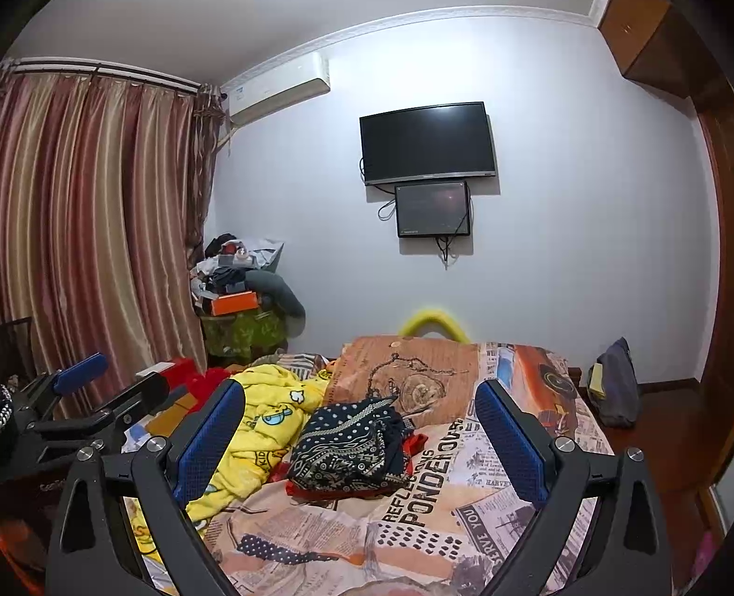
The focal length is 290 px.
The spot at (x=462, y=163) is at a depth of 133 cm.
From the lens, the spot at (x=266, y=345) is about 175 cm away.
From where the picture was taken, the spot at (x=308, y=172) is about 173 cm away.
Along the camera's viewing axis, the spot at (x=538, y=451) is 7 cm out.
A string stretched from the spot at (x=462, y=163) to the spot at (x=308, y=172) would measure 97 cm.
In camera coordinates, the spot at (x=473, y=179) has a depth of 139 cm.
